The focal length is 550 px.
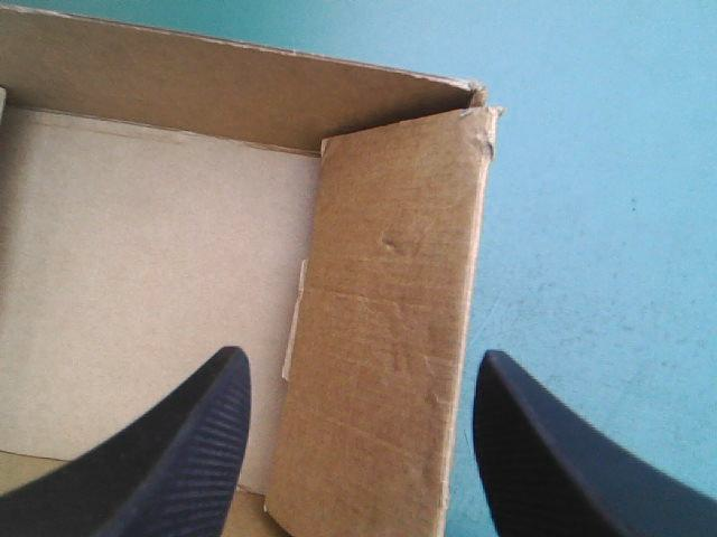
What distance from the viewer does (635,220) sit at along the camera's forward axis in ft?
0.989

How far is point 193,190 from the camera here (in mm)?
297

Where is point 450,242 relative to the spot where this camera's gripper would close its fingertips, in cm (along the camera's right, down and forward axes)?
(3.0, -3.2, 6.3)

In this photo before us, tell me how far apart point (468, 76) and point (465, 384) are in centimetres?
16.7

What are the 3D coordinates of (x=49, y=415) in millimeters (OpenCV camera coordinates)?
(-156, 88, 284)

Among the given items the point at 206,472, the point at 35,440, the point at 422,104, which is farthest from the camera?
the point at 35,440

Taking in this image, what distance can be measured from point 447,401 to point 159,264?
0.596 ft

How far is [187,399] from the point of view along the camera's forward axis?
0.307ft

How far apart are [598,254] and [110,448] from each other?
27.7 centimetres

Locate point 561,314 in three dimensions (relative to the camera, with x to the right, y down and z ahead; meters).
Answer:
(0.109, 0.039, 0.297)

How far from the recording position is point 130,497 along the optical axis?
0.066 meters

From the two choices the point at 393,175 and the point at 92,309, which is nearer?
the point at 393,175

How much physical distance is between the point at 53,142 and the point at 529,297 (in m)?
0.266

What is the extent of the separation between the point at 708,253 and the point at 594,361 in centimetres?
8.6

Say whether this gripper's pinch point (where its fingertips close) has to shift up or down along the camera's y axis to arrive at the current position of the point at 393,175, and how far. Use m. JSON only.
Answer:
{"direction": "up", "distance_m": 0.059}

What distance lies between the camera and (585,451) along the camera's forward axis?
0.081m

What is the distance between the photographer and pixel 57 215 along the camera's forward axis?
0.961 feet

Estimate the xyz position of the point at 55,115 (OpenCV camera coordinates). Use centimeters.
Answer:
(-16.0, -6.8, 29.8)

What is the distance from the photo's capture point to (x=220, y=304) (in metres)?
0.293

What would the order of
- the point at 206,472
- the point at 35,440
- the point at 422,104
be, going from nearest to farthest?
1. the point at 206,472
2. the point at 422,104
3. the point at 35,440

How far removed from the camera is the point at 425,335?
18.8 centimetres

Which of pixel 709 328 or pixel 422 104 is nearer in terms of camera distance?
pixel 422 104

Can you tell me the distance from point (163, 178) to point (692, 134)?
0.288 metres

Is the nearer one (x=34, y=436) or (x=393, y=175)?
(x=393, y=175)

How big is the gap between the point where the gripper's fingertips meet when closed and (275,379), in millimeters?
176

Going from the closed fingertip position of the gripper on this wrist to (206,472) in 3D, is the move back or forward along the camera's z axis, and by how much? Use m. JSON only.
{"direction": "back", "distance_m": 0.030}

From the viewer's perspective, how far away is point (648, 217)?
30.2 centimetres
